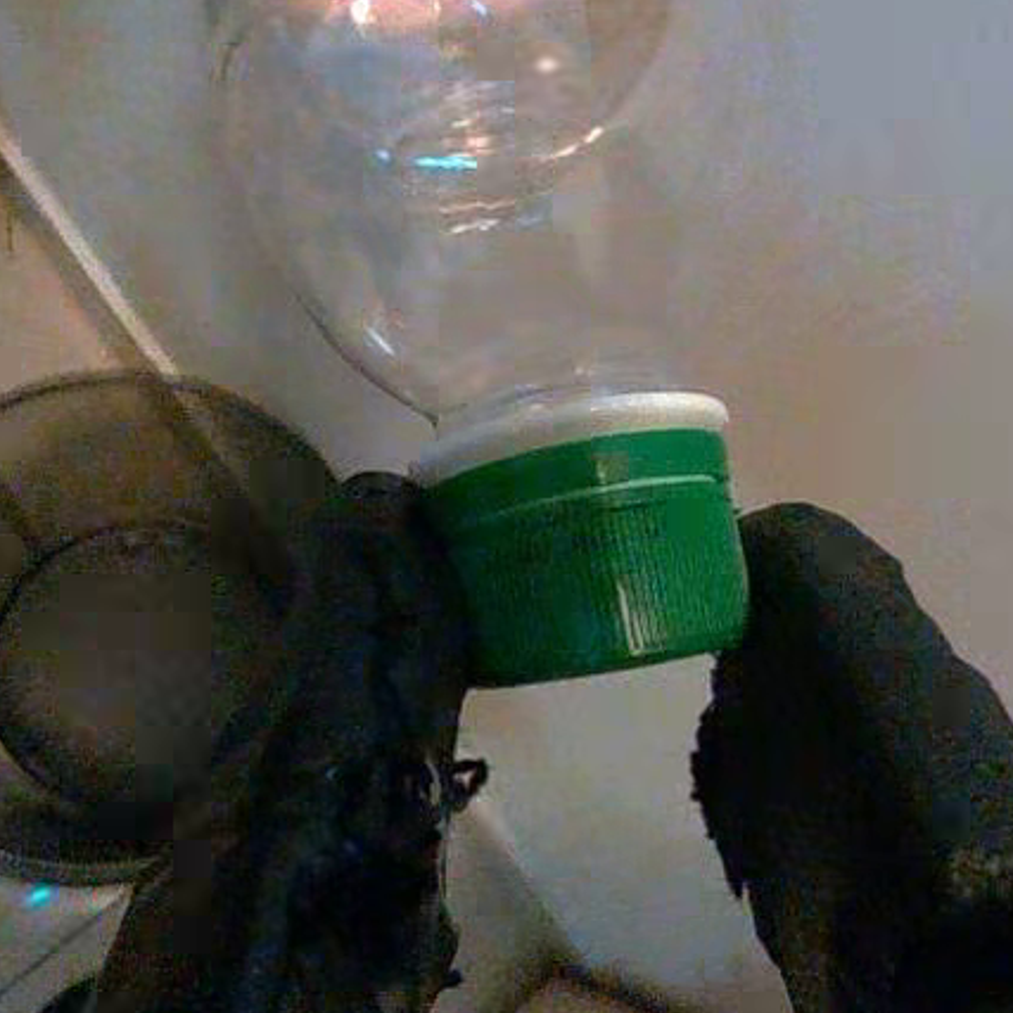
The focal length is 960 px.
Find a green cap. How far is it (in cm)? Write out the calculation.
Position in the image: (596, 549)
Opposite edges: (463, 579), (736, 529)
Size in the image = √((736 - 463)² + (579 - 529)²) = 278 px
Real size ≈ 2.4 cm
Depth = focal length · real size / size in the image = 960 · 2.4 / 278 = 8.3 cm
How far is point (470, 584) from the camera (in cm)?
8.2
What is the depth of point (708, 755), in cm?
9.2
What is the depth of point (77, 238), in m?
0.712
